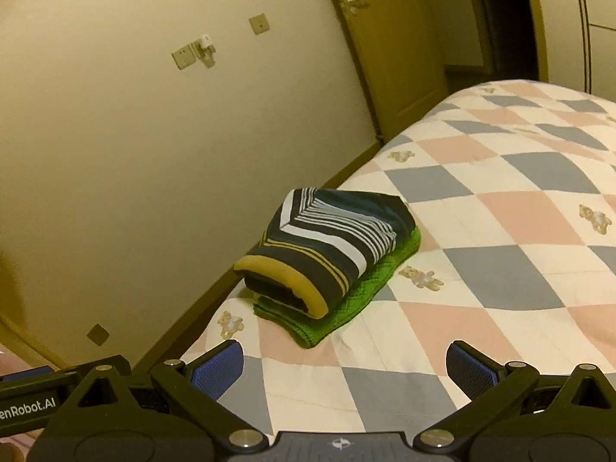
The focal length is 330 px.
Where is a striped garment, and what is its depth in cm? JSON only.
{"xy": [322, 240], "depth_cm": 49.8}
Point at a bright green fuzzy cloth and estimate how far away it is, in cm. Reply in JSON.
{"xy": [307, 331], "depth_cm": 48.1}
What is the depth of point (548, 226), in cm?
50.5
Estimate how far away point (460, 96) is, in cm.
97.6
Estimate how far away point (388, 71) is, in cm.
166.5
